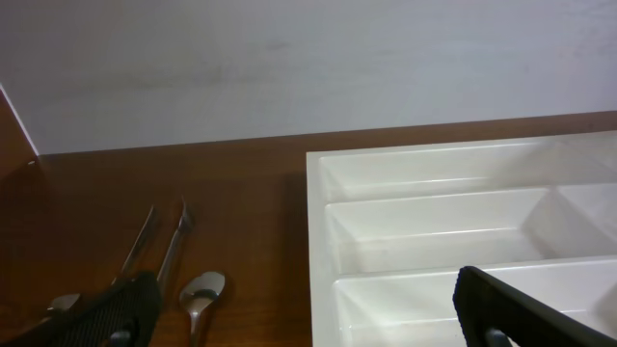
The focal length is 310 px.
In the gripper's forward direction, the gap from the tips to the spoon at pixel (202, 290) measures 153 mm.
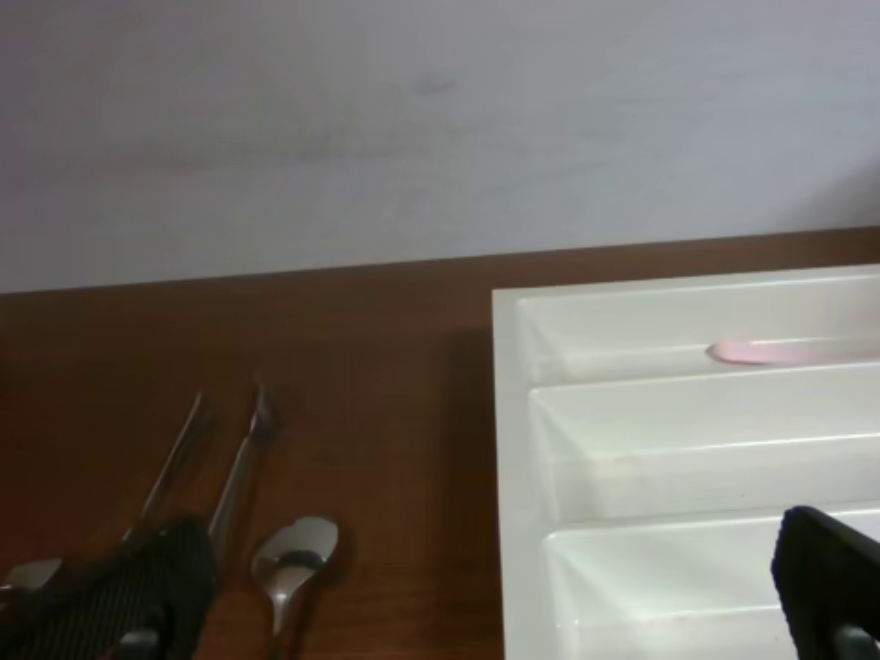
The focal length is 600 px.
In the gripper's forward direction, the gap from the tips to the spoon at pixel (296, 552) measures 152 mm.
